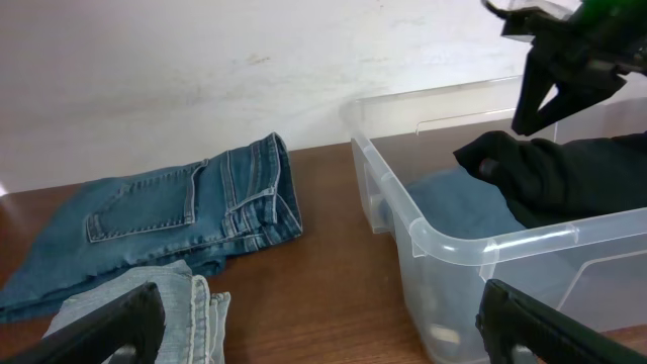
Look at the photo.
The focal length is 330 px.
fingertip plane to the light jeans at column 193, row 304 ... 11.1cm
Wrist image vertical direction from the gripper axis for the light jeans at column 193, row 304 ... down
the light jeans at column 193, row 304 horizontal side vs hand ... left
